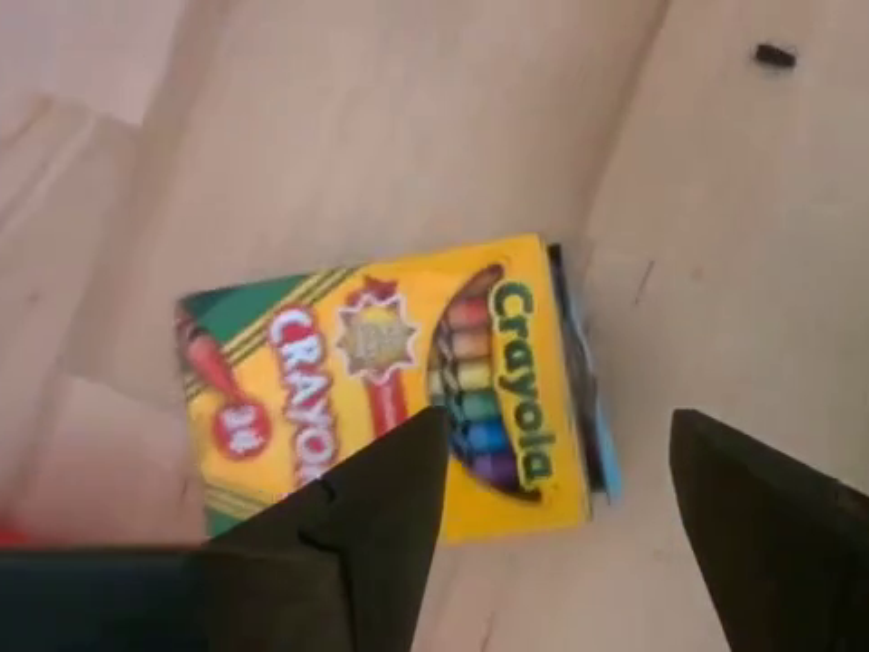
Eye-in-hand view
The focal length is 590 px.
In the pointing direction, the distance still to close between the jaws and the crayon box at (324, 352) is 3.8 cm.
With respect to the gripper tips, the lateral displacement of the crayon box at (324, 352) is 5.8 cm left.
